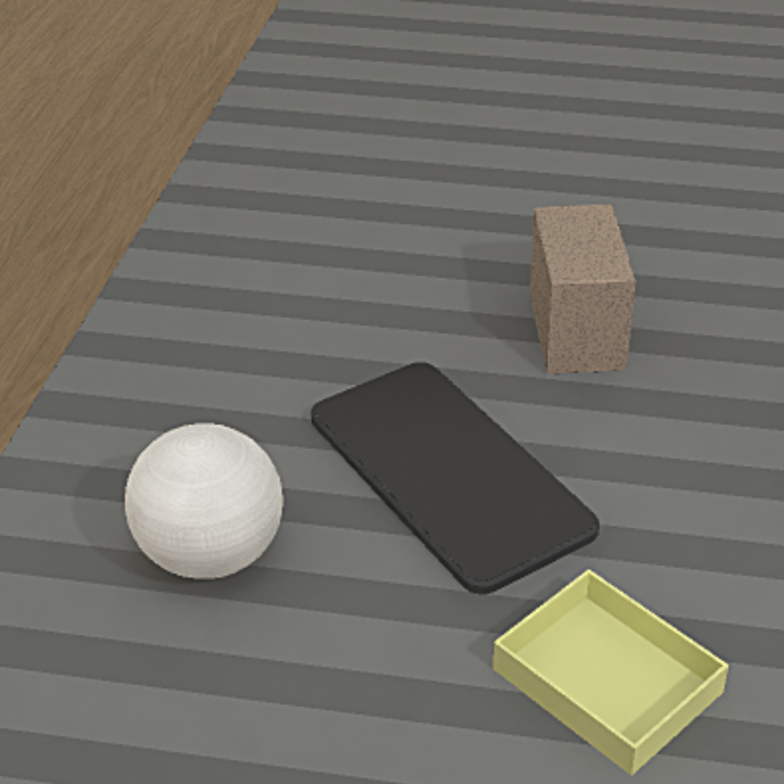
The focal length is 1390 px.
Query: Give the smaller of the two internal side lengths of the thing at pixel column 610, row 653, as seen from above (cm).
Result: about 5 centimetres
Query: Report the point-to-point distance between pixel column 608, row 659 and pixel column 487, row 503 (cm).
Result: about 10 centimetres
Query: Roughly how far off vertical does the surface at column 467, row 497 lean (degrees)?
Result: about 90°
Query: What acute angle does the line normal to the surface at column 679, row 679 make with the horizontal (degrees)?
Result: about 89°
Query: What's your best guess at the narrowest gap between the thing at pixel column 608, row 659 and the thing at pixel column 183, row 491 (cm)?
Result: about 11 centimetres
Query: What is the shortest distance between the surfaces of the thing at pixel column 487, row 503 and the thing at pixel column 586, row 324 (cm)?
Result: about 5 centimetres
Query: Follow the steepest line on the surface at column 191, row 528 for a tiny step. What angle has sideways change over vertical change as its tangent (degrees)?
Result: about 23°
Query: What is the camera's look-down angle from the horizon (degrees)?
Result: about 39°
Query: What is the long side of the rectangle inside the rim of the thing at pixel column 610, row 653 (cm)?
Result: about 7 centimetres
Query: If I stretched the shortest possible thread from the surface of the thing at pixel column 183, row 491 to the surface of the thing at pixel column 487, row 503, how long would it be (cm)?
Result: about 5 centimetres
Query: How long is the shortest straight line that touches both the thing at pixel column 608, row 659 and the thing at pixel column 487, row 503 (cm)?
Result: about 2 centimetres
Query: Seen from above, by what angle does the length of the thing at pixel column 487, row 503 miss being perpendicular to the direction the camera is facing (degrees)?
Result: about 58°
